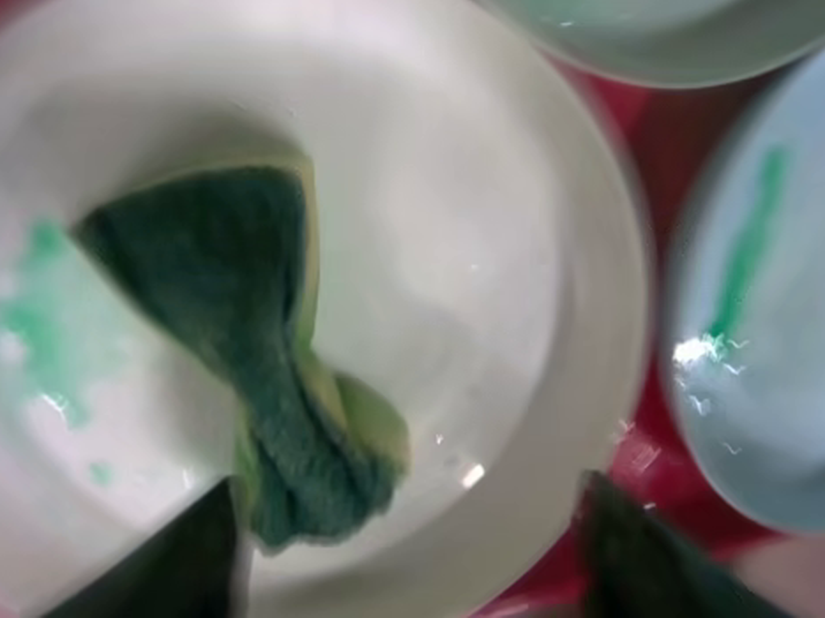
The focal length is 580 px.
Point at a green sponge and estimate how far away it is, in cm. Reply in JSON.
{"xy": [200, 244], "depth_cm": 11.2}
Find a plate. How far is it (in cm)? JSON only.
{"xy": [138, 80], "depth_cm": 12.6}
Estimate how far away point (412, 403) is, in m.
0.169
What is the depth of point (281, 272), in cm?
12.0
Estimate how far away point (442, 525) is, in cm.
18.0
